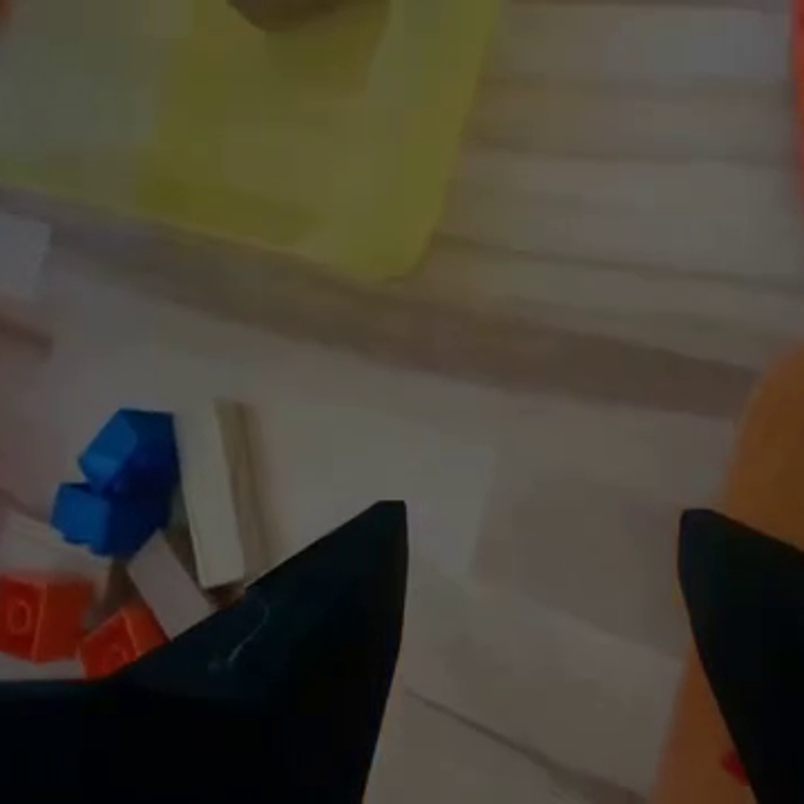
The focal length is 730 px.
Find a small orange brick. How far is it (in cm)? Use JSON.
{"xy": [41, 606], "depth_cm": 29.0}
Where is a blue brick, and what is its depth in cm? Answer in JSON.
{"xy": [106, 523], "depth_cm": 28.7}
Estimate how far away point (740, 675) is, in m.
0.09
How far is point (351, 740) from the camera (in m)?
0.08
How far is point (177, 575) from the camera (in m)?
0.29
